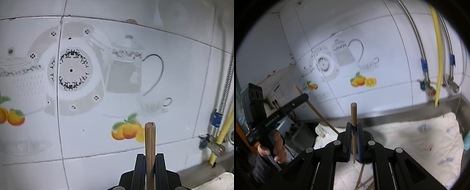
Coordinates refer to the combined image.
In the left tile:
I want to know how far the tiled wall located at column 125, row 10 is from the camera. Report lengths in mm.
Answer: 258
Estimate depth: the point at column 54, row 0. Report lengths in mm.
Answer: 215
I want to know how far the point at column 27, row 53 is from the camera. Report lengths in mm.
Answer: 224
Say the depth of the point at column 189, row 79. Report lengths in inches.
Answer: 13.4
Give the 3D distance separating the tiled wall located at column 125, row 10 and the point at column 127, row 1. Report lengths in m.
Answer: 0.018
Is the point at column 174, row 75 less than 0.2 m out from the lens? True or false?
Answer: false
